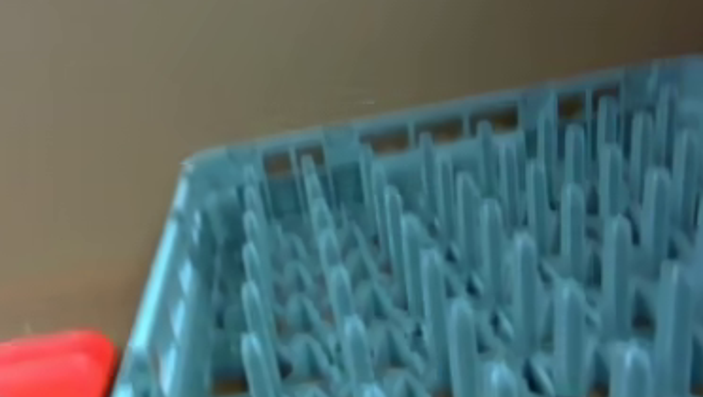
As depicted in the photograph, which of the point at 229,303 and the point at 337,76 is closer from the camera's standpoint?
the point at 229,303

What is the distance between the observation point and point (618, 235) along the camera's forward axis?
384 mm

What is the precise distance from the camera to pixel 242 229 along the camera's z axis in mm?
595

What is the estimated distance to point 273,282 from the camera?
495mm

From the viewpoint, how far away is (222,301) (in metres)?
0.484

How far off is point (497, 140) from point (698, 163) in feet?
0.490

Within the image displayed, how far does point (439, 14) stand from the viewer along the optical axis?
0.579 meters

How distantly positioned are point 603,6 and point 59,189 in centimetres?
54.6

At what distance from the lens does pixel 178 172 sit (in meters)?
0.589

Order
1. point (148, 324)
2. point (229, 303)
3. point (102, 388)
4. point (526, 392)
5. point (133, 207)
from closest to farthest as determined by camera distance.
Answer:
point (148, 324), point (526, 392), point (102, 388), point (229, 303), point (133, 207)

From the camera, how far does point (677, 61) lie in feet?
1.958

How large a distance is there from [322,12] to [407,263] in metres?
0.248

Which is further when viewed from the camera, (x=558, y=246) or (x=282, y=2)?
(x=282, y=2)

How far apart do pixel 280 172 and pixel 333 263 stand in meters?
0.153

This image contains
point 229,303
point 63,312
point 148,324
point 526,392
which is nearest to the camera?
point 148,324

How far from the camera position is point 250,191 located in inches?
22.83

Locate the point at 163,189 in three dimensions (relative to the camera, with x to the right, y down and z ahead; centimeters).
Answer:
(-18.9, -0.8, 59.3)

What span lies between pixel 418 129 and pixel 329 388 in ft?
0.953

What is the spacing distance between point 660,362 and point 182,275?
292 mm

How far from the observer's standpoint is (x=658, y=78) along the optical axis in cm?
59.6

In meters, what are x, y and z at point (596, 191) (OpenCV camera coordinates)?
(0.198, -0.005, 0.544)

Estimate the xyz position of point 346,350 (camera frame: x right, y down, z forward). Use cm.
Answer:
(-0.4, 9.1, 37.0)

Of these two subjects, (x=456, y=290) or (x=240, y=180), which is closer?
(x=456, y=290)
